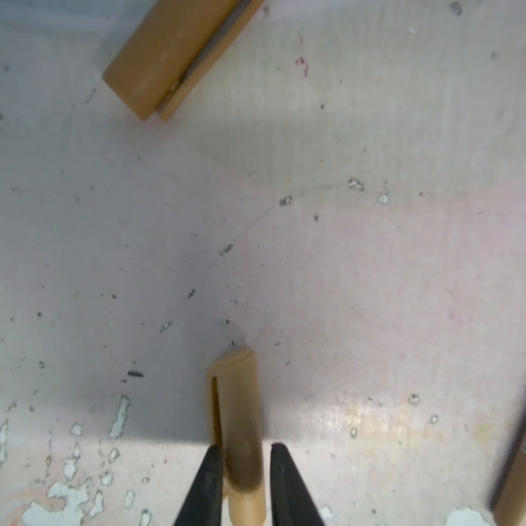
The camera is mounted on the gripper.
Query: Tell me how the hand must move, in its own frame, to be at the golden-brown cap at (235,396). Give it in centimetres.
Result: left by 0.3cm, up by 1.8cm, forward by 0.4cm
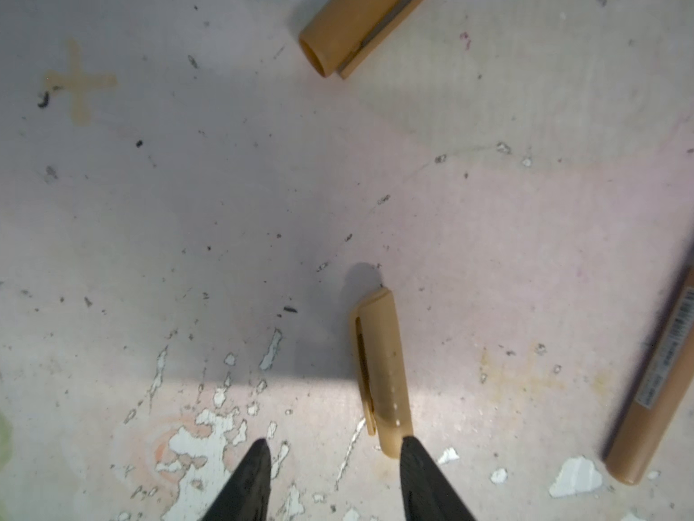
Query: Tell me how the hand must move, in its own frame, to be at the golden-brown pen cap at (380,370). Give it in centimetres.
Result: right by 1.5cm, up by 1.2cm, forward by 1.6cm
